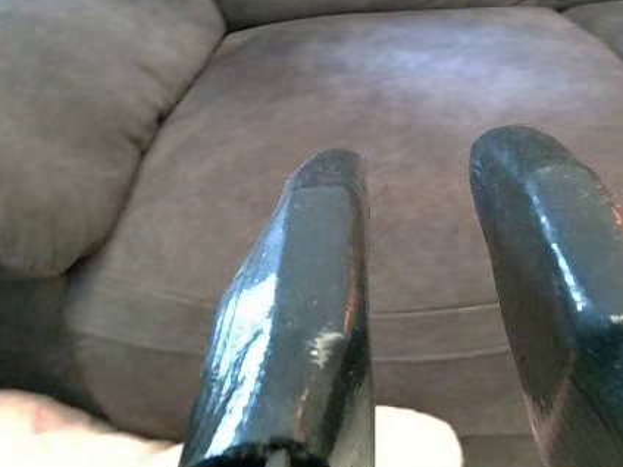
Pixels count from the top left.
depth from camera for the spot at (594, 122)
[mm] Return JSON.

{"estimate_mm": 480}

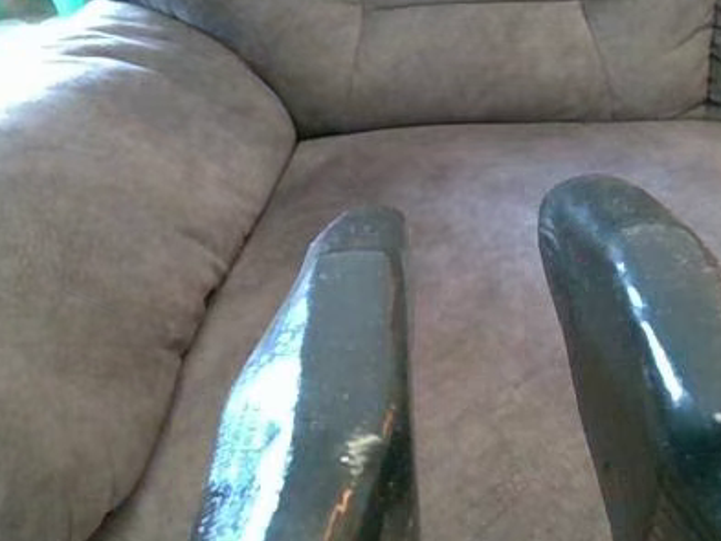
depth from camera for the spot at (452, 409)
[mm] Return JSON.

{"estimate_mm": 436}

